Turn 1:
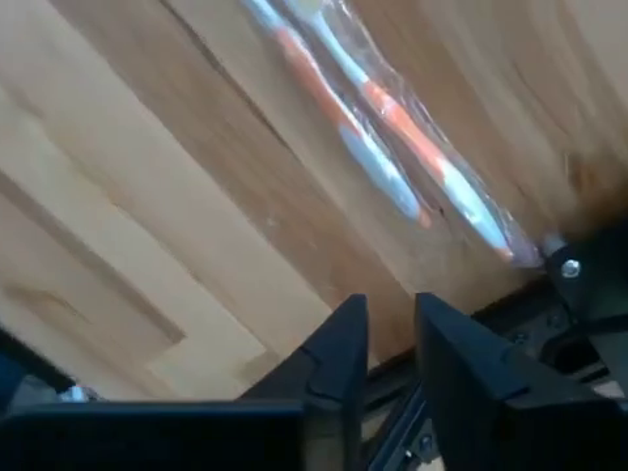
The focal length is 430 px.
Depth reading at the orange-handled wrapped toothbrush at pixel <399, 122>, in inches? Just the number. 7.8
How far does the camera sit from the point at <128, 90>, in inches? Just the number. 8.2
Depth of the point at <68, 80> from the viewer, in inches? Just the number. 8.3
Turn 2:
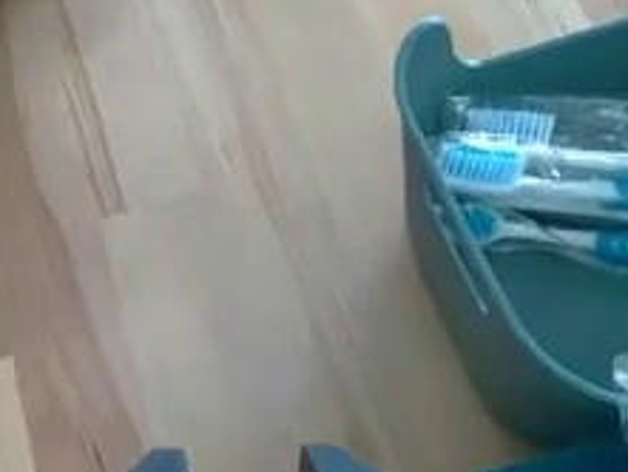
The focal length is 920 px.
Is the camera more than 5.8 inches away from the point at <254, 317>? Yes.
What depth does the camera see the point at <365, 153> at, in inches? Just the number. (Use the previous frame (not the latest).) 8.1
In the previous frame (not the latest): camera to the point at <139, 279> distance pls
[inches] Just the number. 10.1
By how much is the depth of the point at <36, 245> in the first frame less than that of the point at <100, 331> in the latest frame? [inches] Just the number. 3.1
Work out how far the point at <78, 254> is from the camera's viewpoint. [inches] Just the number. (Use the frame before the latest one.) 10.0
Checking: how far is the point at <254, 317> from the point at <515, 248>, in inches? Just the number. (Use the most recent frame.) 3.8
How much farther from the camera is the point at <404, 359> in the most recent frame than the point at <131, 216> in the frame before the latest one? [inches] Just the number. 3.8
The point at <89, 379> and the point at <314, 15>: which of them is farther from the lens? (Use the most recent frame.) point at <314, 15>
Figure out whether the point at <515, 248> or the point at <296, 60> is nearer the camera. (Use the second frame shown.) point at <515, 248>
